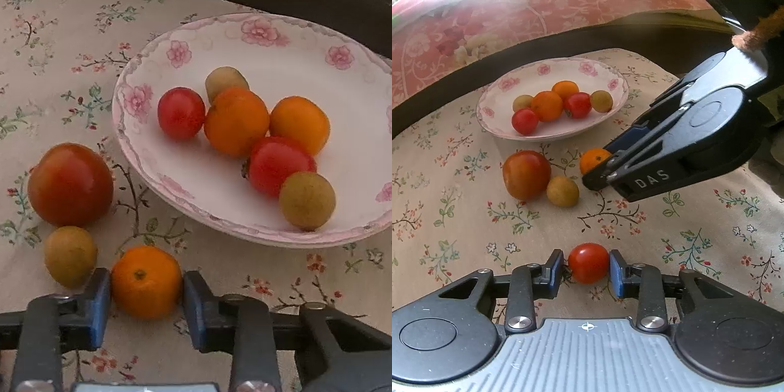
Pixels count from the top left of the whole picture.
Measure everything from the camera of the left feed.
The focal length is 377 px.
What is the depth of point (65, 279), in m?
0.17
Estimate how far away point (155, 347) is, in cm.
15.8
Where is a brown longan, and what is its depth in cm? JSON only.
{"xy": [70, 256], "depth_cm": 16.7}
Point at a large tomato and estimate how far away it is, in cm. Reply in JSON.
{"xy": [70, 184], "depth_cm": 17.3}
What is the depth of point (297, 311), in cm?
15.6
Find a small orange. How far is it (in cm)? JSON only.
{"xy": [147, 281], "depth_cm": 13.7}
